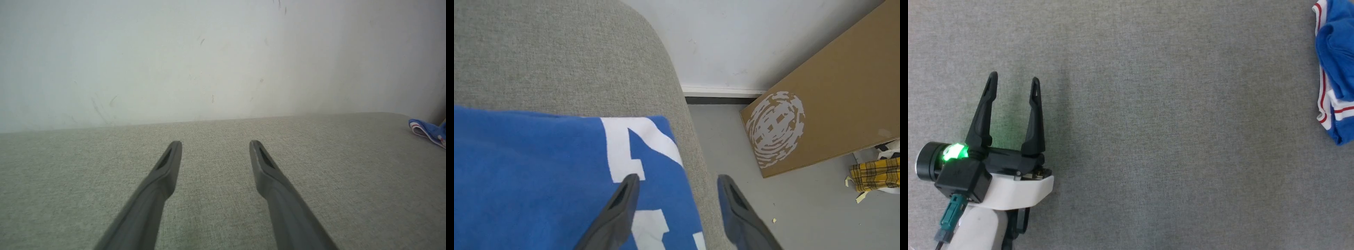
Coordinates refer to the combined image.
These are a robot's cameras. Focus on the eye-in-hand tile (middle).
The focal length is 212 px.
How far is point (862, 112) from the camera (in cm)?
42.2
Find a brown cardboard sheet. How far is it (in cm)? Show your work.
Position in the image: (856, 85)
Edge pixels: (840, 35), (873, 144)
Size in the image = √((873 − 840)² + (144 − 35)²) = 114 px
Physical size ≈ 23.9 cm
Depth = focal length × physical size ÷ size in the image = 212 × 23.9 ÷ 114 = 44.4 cm
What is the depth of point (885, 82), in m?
0.382
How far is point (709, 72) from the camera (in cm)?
54.1
